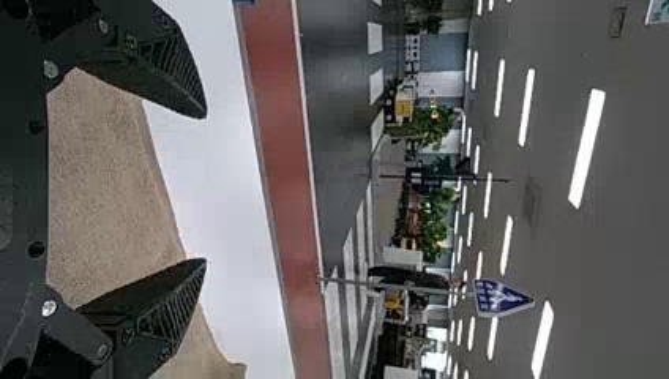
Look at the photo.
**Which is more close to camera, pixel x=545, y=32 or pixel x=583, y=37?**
pixel x=583, y=37

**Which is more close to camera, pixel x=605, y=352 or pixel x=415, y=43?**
pixel x=605, y=352

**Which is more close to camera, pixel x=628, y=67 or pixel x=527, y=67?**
pixel x=628, y=67

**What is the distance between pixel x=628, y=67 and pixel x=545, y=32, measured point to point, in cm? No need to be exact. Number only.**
252

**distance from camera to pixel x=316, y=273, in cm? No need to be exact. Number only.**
362

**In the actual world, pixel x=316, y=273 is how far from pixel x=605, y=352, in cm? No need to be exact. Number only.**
278

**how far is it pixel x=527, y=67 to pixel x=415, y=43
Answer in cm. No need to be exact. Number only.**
850

